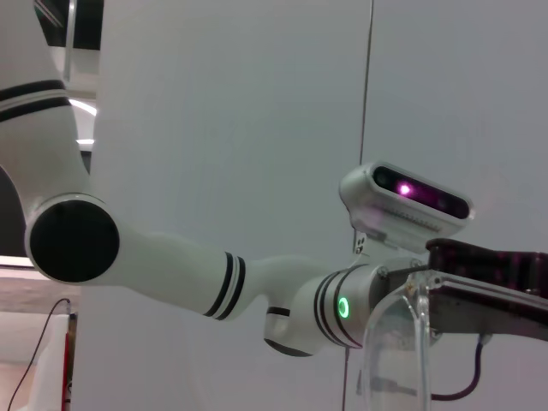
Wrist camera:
camera depth of the surface at (111, 13): 829 mm
camera depth of the surface at (287, 137): 815 mm
camera depth of the surface at (143, 339): 746 mm
camera depth of the surface at (145, 156): 801 mm
